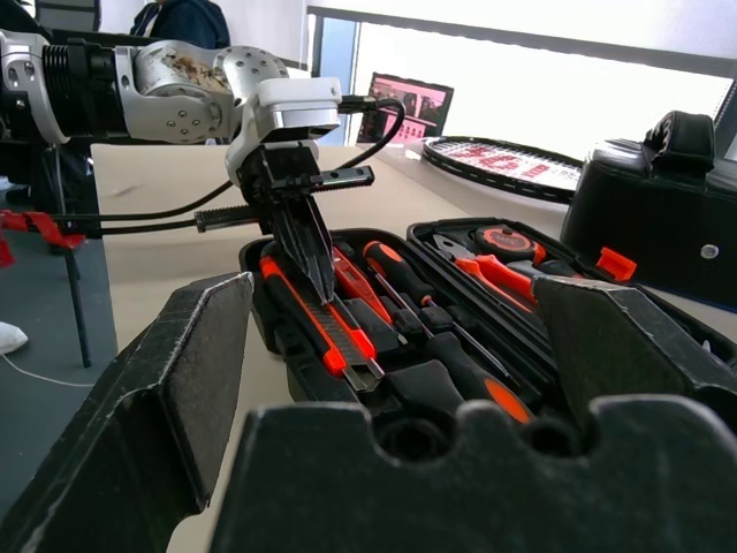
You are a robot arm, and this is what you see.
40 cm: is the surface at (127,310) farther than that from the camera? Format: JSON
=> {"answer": false}
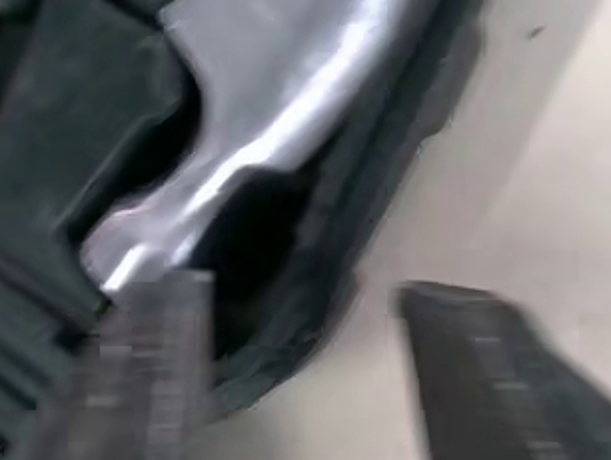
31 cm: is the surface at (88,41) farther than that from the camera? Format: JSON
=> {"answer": false}
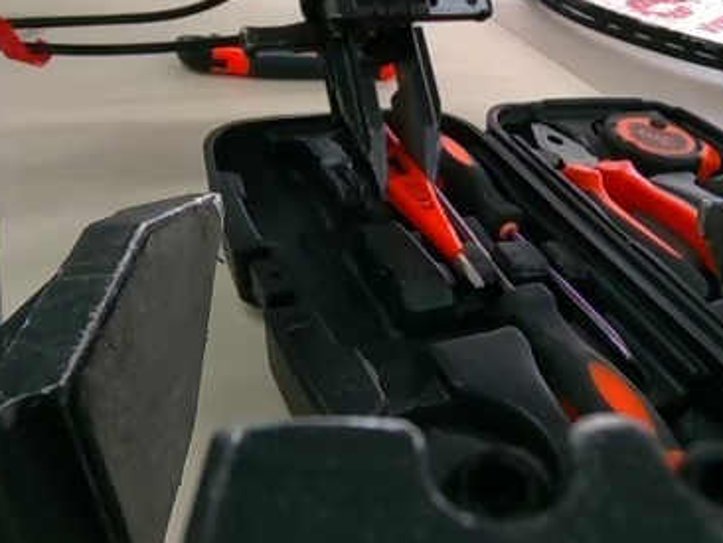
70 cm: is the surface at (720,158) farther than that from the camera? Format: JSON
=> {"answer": false}
